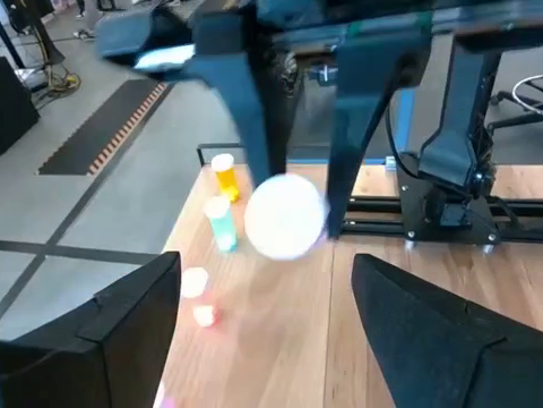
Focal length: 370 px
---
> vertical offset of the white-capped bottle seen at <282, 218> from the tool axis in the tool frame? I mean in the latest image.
0.6 centimetres up
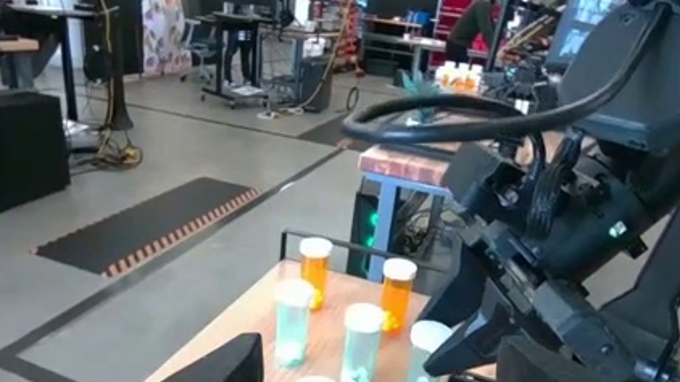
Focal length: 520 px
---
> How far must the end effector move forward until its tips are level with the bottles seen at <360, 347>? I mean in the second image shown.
around 22.8 centimetres
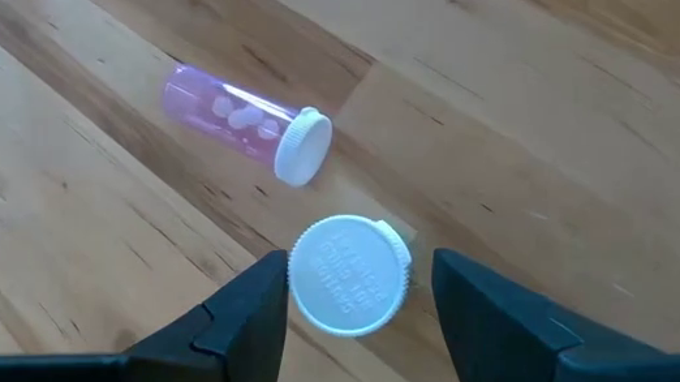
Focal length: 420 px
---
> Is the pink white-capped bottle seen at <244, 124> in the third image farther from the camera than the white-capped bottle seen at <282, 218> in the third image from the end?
yes
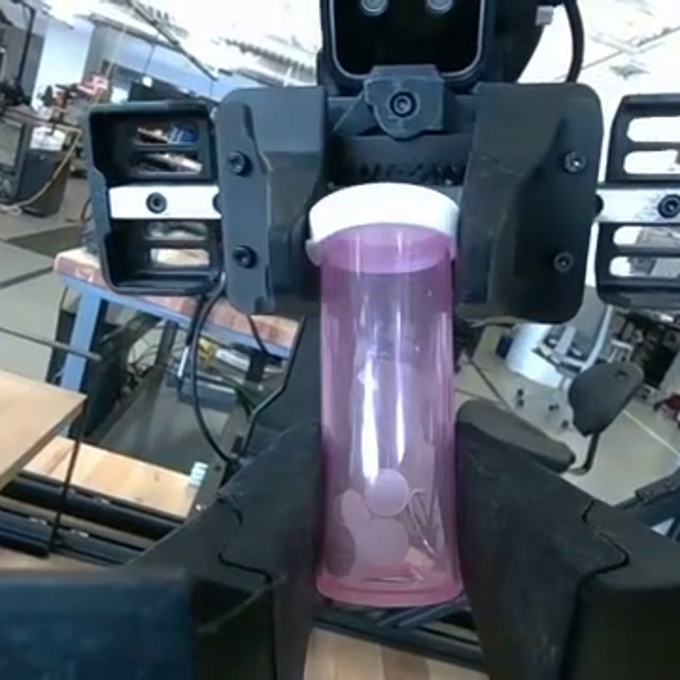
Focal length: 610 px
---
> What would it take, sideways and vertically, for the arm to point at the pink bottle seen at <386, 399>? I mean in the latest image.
0.2 centimetres to the left / 1.4 centimetres up
